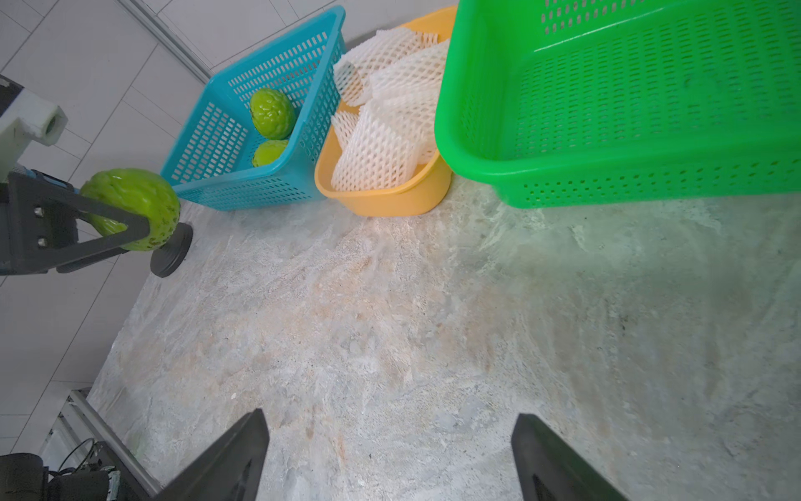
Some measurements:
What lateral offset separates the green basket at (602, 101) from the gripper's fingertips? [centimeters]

20 cm to the right

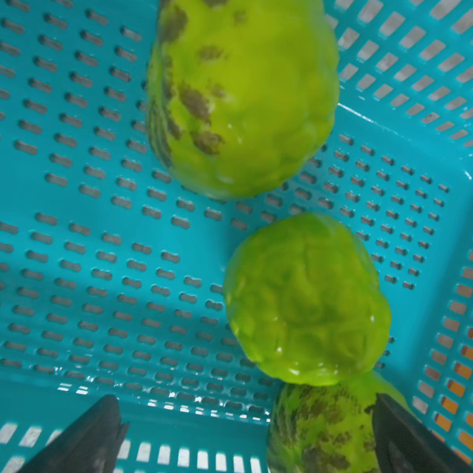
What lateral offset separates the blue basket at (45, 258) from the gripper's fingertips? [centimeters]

10 cm to the left

